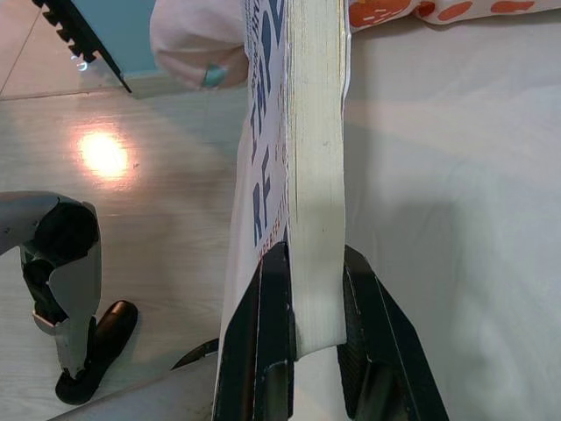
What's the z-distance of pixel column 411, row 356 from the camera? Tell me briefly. Around 70 millimetres.
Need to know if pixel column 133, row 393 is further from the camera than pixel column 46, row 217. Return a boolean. false
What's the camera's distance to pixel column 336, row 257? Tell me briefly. About 81 millimetres from the camera.
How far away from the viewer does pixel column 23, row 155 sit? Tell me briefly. That's 952 millimetres.
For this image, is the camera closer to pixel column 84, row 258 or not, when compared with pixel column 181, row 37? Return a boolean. false
